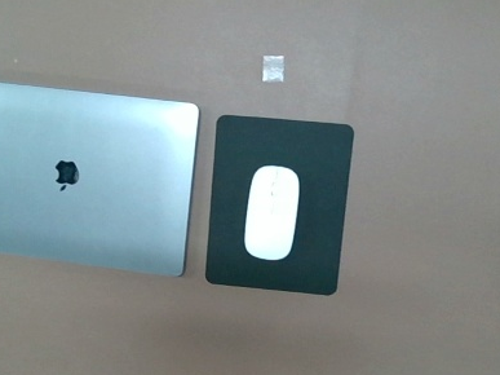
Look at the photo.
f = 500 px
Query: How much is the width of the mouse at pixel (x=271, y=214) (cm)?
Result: 5.9 centimetres
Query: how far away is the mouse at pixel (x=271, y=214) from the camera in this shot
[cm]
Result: 60.5 centimetres
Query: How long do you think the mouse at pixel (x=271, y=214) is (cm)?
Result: 11.3 centimetres
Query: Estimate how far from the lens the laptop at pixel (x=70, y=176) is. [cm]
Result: 61.4 centimetres
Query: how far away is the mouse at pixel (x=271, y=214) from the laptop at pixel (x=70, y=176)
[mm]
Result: 251 millimetres
